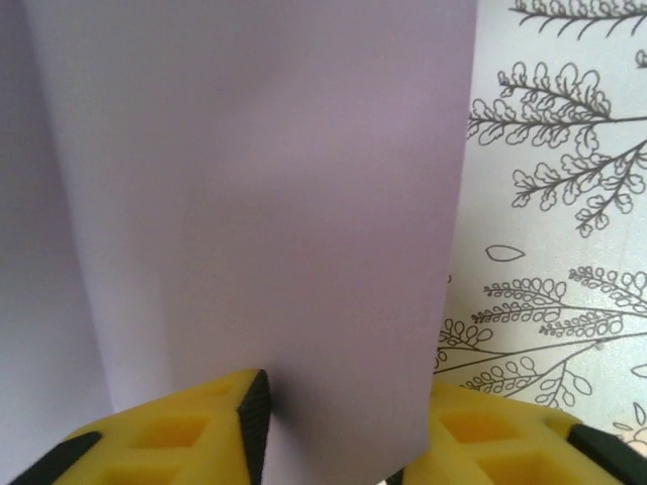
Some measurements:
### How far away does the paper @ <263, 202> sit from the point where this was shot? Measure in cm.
Close to 8.2 cm.

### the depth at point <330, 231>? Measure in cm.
The depth is 7.8 cm.

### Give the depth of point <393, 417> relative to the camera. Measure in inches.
It's roughly 2.8 in from the lens.

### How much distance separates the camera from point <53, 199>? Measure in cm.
Roughly 9.7 cm.

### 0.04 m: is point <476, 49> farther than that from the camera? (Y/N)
Y

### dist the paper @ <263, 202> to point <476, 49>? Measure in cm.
About 4.9 cm, straight-line.

